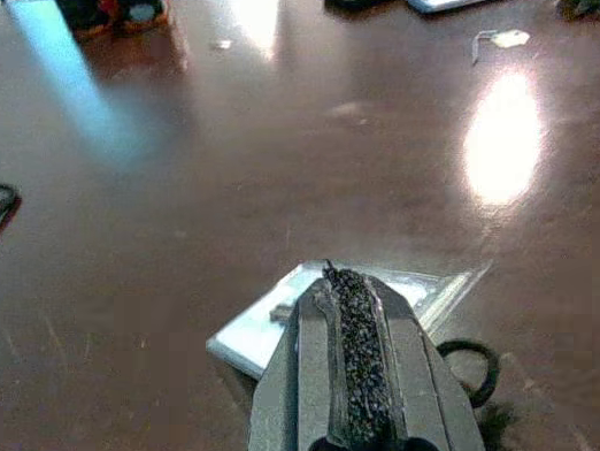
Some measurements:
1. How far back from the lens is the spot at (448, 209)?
roughly 9 inches
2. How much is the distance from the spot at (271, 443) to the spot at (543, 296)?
roughly 6 inches
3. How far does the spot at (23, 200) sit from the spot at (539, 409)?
roughly 12 inches
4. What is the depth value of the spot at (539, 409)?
roughly 6 inches
